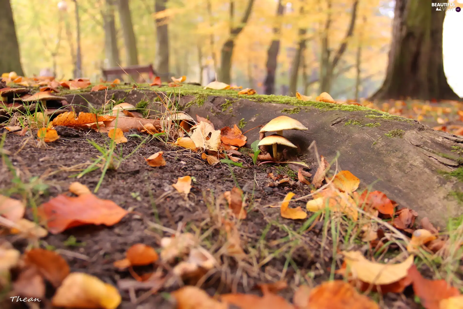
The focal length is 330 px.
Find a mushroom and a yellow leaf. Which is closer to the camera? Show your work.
Mushroom: at (282, 125), depth ≈ 32.6 cm
Yellow leaf: at (375, 269), depth ≈ 21.0 cm
Depths: 21.0 < 32.6
Closer to the camera: yellow leaf
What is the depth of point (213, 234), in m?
0.229
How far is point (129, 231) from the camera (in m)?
0.218
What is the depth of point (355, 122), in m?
0.364
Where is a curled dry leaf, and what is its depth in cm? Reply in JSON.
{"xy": [79, 211], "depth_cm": 21.2}
